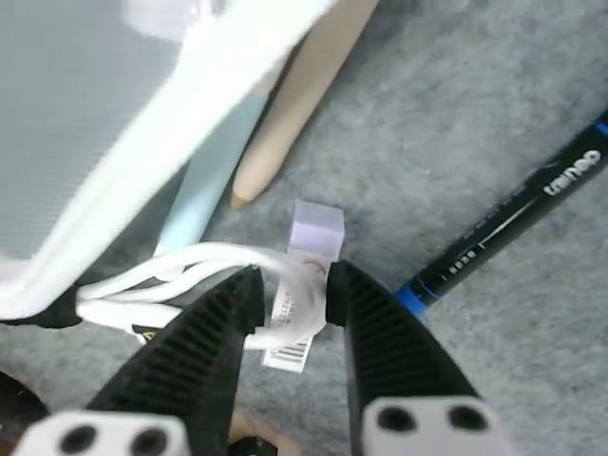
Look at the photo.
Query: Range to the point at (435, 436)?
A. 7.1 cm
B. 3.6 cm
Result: A
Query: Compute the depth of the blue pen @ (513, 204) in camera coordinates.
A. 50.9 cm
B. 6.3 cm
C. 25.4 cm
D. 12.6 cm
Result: D
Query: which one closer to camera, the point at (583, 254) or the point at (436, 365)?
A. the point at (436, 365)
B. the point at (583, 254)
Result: A
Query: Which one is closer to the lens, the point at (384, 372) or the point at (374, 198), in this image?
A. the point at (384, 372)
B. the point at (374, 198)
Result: A
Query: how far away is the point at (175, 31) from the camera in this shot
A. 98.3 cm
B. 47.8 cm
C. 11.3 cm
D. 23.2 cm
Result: C
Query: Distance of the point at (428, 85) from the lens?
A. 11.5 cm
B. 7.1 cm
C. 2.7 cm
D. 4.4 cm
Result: A
